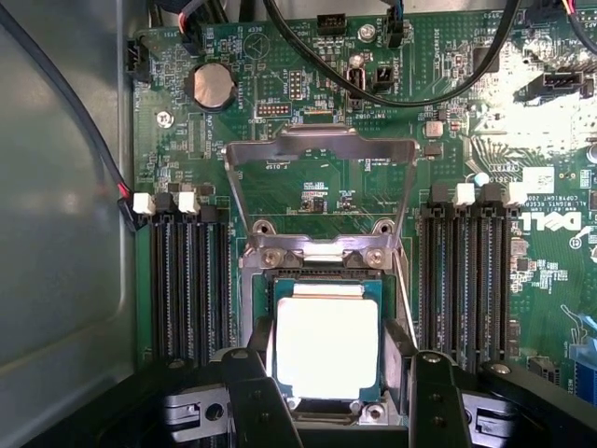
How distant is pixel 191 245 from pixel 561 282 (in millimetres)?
167

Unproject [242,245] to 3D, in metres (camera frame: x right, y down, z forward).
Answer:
(-0.026, 0.008, 0.172)

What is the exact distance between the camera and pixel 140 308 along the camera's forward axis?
177mm

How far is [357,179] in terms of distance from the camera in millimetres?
167

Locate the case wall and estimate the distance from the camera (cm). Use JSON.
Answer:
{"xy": [66, 233], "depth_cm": 13.6}

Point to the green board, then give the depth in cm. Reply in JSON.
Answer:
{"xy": [373, 178], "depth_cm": 16.6}

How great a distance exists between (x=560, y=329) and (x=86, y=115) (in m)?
0.218

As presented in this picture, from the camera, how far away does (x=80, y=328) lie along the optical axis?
14.3 cm

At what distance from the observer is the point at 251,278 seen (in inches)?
6.68

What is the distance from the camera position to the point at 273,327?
144 millimetres

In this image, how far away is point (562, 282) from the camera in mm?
160

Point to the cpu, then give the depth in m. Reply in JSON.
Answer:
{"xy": [327, 347], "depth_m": 0.141}

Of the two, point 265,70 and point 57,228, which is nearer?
point 57,228

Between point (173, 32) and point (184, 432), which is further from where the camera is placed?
point (173, 32)

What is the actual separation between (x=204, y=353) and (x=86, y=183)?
91 mm

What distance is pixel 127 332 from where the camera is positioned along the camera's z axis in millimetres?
174

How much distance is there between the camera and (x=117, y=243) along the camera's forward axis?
0.551ft

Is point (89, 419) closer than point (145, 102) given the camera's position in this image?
Yes

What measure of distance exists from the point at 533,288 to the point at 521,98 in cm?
8.4

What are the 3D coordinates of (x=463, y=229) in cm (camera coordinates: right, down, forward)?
(7.2, 0.0, 15.9)
